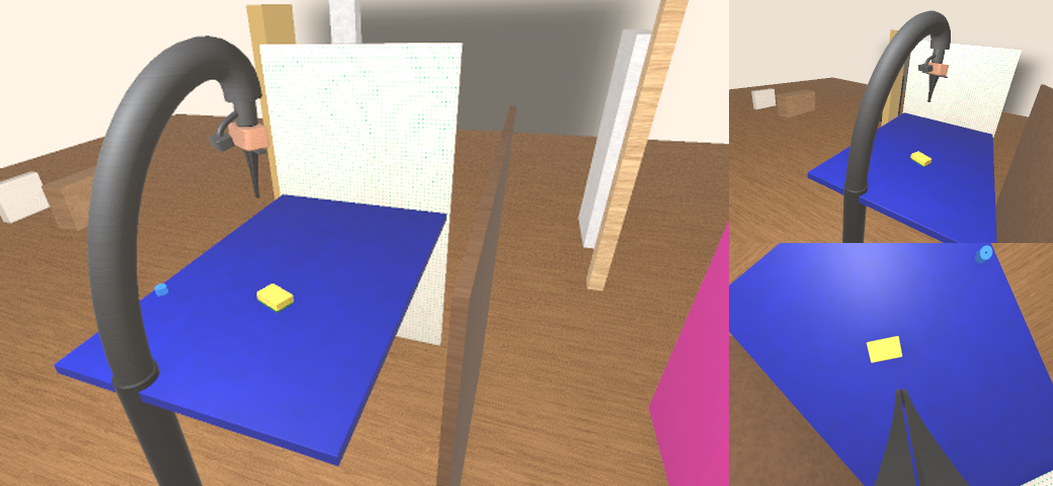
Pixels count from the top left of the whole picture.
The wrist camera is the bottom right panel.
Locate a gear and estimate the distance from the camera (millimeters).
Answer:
(983, 254), 362 millimeters

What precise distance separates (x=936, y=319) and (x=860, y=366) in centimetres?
25.2

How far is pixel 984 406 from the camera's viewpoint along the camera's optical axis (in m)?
0.474

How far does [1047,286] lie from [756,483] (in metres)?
1.756

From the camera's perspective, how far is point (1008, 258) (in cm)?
96.6

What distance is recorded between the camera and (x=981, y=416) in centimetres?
48.1

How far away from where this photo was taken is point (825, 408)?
0.471 meters

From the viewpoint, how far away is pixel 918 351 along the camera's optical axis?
1.423 ft

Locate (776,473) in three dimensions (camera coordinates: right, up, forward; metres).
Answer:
(-0.366, -0.350, 0.485)

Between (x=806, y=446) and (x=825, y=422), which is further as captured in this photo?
(x=806, y=446)

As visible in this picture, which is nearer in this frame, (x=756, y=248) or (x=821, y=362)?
(x=821, y=362)

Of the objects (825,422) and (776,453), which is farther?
(776,453)

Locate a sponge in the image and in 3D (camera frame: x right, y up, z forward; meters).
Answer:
(884, 349), at (-0.016, 0.040, 0.402)

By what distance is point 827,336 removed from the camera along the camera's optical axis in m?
0.423

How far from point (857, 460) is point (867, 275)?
57.1cm

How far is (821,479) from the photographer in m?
0.604

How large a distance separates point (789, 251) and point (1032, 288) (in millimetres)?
1369

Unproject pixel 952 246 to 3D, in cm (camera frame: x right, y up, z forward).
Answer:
(15.4, 29.2, 37.6)

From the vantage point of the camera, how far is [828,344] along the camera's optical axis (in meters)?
0.427
